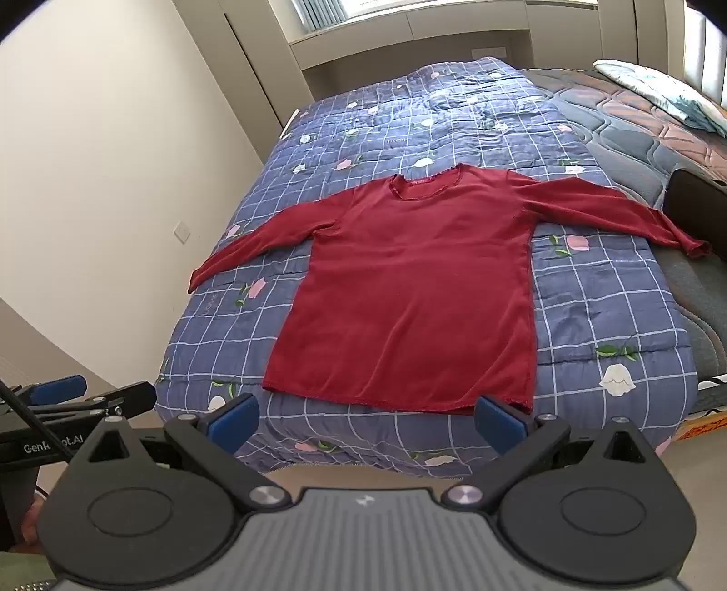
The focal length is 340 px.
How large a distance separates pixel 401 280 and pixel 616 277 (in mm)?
348

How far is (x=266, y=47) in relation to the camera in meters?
1.471

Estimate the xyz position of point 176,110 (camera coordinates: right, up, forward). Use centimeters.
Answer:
(-104.6, 113.7, 138.3)

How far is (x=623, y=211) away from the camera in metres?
0.460

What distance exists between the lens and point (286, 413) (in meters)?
0.476

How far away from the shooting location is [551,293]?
0.437 m

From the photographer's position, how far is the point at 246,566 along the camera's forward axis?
0.124ft

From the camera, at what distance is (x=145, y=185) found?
4.137ft

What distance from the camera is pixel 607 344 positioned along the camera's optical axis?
362mm

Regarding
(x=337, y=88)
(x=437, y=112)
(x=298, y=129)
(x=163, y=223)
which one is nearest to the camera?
(x=437, y=112)

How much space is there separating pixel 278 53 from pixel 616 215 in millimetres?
1993

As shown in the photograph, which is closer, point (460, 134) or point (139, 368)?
point (460, 134)

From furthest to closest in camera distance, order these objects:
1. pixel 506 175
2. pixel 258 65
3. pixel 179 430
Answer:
pixel 258 65 → pixel 506 175 → pixel 179 430

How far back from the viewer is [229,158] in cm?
184.7

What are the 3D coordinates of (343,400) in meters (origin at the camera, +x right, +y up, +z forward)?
(-0.032, -0.112, 0.446)

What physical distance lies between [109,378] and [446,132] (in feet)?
4.914

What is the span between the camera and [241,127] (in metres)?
1.941

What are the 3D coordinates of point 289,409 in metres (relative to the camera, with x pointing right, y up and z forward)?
(-0.115, -0.136, 0.477)

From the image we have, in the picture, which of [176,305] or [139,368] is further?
[176,305]

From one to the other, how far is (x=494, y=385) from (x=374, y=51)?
2.315 meters

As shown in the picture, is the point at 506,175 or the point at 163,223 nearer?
the point at 506,175

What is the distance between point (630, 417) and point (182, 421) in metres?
0.457

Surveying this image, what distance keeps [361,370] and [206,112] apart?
198.8cm
